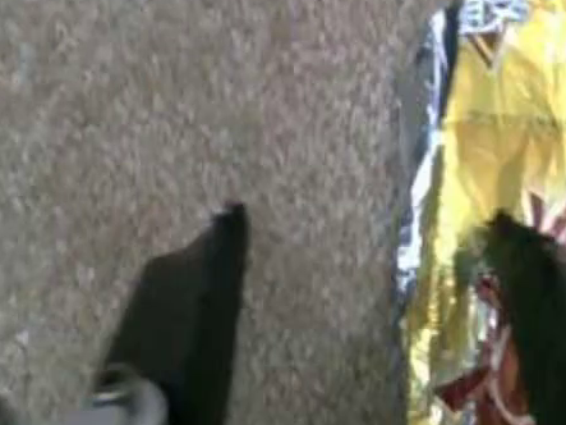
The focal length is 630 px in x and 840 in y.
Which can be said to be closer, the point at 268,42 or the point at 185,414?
the point at 185,414

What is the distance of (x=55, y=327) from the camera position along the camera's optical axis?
0.458ft

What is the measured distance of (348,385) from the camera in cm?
13.6

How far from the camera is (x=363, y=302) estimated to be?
14.0 centimetres

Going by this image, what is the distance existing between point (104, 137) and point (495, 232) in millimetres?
90

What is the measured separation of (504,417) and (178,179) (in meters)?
0.083

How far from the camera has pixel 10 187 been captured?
147 mm

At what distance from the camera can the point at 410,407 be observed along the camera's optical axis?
0.436ft

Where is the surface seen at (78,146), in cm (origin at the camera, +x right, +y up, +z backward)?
(-4.7, 1.1, -14.9)

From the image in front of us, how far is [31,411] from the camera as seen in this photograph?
0.445 ft

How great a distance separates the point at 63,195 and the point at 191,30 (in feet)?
0.139

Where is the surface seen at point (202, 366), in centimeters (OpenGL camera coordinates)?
(-1.1, -1.7, -9.1)

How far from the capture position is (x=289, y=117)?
151mm

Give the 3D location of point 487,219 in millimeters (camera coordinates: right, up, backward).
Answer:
(46, -1, -137)

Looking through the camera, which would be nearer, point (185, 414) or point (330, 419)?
point (185, 414)

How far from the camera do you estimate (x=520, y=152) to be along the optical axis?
143 millimetres

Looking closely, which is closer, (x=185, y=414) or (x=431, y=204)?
(x=185, y=414)

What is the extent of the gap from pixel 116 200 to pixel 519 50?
9.9 cm

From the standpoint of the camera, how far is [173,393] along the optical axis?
0.266 ft

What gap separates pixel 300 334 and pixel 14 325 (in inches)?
2.47
